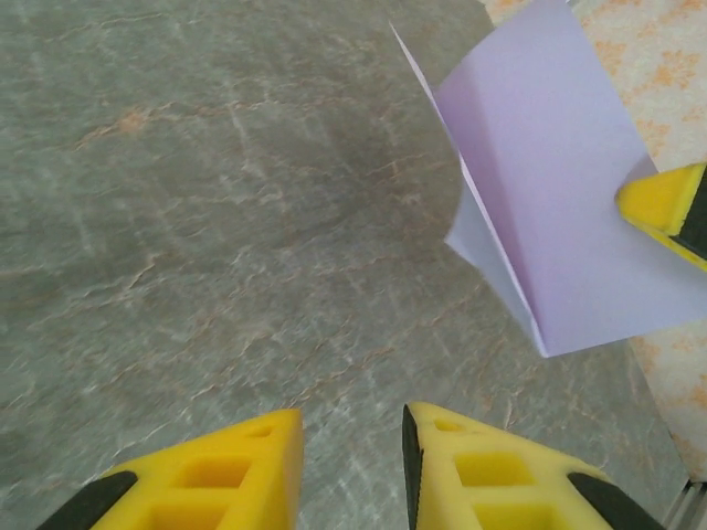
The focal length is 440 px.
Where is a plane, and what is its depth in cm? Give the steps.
Location: (552, 199)
Endpoints: (475, 48), (616, 339)
Apparent size = sqrt((616 - 475)**2 + (339 - 48)**2) = 323 px
Real size ~ 17.9 cm
Distance = focal length * real size / apparent size = 440 * 17.9 / 323 = 24.4 cm
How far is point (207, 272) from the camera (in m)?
0.212
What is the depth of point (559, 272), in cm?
23.7
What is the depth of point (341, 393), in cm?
23.7
